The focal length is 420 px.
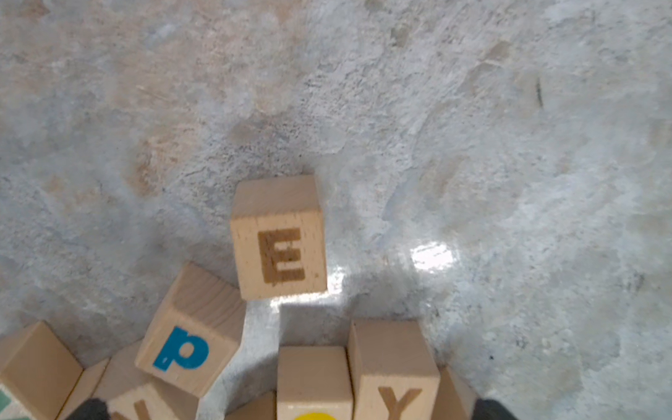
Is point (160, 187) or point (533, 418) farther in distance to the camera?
point (533, 418)

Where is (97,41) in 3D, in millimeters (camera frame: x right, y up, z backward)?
(-81, 53, -132)

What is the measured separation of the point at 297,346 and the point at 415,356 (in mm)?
52

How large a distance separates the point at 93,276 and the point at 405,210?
13.0cm

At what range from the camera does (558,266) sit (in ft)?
0.60

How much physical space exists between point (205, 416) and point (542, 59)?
0.666ft

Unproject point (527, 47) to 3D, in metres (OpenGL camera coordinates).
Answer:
(0.065, 0.053, -0.146)

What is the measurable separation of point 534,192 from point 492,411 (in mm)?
100

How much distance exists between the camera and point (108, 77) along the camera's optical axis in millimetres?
136

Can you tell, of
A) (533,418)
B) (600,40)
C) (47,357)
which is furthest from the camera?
(533,418)

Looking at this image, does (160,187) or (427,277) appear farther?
(427,277)

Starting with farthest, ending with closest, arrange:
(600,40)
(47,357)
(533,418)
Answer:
(533,418)
(47,357)
(600,40)

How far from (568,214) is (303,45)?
12.2 cm

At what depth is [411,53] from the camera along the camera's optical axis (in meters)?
0.14

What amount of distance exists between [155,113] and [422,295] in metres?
0.13

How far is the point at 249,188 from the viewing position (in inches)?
5.84

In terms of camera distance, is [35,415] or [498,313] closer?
[35,415]

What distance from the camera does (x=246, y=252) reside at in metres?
0.14

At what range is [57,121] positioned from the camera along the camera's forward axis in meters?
0.14

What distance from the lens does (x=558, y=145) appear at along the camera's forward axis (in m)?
0.16

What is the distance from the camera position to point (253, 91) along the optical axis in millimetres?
143

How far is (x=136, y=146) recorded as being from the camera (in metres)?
0.15

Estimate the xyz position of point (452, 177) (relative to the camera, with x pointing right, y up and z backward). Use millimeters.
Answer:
(44, 12, -163)
